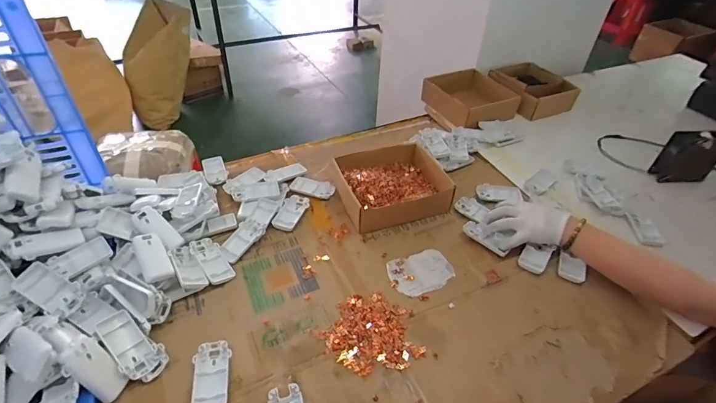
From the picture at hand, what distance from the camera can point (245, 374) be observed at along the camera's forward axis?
550mm

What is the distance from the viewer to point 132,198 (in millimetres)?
719

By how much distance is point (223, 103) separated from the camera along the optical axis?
2.277 metres

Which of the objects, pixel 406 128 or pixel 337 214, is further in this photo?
pixel 406 128

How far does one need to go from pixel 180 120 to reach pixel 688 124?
2153 millimetres

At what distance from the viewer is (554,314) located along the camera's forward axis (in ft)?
2.093

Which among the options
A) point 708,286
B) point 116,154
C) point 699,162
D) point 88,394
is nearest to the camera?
point 88,394

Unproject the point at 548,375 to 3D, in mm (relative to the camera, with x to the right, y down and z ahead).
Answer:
(278, 254, 568)

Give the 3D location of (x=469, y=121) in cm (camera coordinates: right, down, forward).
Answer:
(28.1, -20.1, 98.5)

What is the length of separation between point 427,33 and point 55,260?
1.217 meters

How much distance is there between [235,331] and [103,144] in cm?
96.7

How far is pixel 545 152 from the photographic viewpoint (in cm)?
94.8

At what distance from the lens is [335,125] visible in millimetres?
2272

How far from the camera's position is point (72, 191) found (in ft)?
2.124

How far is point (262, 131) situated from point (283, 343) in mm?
1664

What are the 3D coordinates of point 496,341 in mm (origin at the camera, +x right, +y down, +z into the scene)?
(211, 215, 595)

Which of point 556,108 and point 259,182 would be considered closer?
point 259,182

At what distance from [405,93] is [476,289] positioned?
3.436ft

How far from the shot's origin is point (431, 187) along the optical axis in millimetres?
824

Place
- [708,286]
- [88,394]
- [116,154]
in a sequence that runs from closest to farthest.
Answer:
[88,394] → [708,286] → [116,154]

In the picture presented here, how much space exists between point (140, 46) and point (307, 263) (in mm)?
1748

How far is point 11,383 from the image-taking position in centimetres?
46.7
